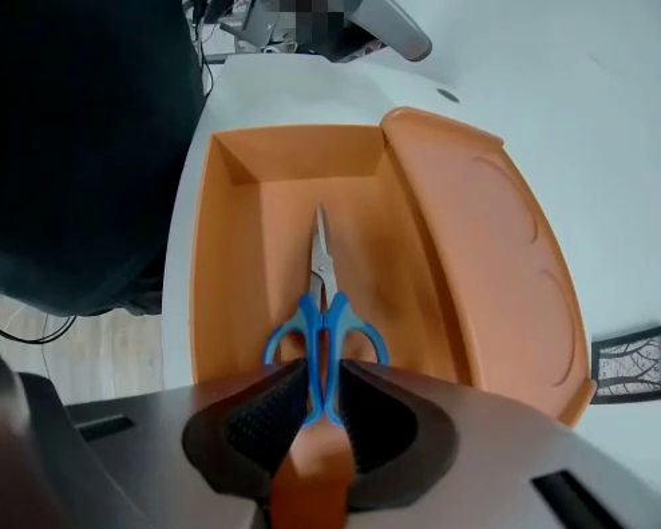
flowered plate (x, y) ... not in view
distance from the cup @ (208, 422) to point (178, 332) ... not found
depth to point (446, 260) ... 0.12 metres
